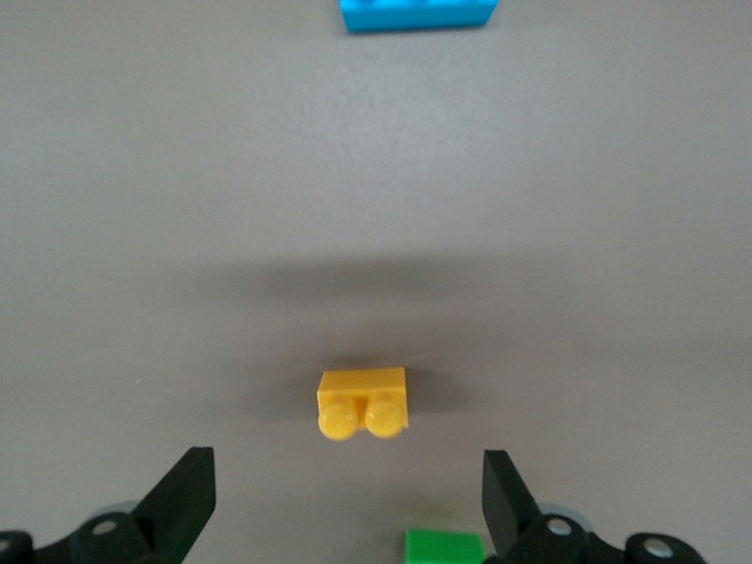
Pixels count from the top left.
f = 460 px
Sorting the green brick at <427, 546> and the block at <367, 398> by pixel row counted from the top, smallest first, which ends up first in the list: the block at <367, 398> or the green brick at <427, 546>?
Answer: the block
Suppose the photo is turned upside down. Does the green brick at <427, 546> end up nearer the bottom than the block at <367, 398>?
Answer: no
